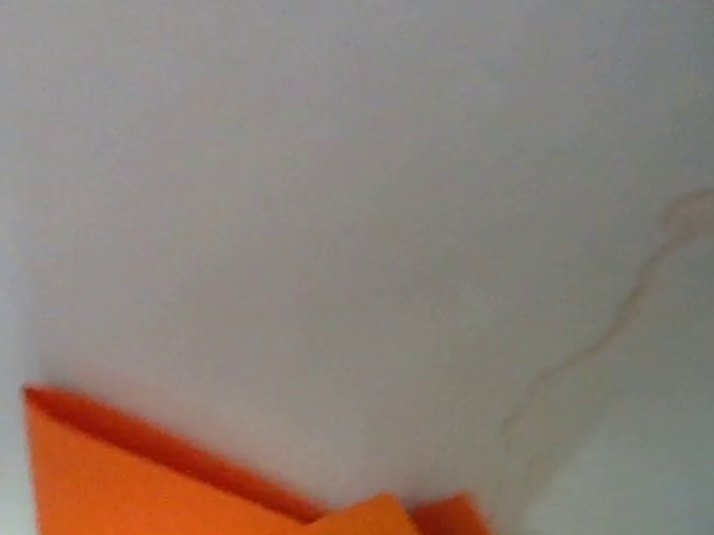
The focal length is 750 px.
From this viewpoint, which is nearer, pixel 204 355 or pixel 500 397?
pixel 500 397

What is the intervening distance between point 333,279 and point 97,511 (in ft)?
0.20

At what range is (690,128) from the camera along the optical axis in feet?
0.21

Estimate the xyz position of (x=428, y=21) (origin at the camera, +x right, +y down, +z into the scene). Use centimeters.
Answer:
(0.6, -2.3, 7.2)

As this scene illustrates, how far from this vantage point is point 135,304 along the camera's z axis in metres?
0.10

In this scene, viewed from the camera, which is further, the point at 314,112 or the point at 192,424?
the point at 192,424

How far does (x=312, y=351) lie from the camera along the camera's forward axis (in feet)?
0.29

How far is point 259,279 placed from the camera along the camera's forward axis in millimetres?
91

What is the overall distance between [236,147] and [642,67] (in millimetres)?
44

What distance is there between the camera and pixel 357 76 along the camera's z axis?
0.08 m

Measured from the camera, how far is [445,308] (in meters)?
0.08

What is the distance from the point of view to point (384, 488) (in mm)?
90

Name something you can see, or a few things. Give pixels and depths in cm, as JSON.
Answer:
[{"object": "paper", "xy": [137, 516], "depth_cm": 10.8}]

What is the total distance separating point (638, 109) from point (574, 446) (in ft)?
0.11

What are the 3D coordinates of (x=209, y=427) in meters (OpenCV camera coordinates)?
(-0.021, 0.022, 0.102)

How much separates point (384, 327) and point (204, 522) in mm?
42

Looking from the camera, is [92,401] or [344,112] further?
[92,401]

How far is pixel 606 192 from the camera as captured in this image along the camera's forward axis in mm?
68
